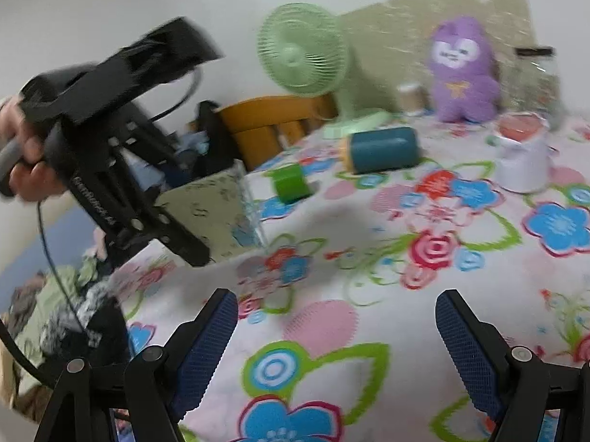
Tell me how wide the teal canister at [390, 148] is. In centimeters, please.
5.9 cm

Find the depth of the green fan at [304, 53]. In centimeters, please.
50.9 cm

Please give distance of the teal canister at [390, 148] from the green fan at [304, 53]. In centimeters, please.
28.4 cm

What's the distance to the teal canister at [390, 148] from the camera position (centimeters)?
39.3 cm

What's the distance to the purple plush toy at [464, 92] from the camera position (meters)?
0.465 m

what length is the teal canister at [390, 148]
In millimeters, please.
109 mm

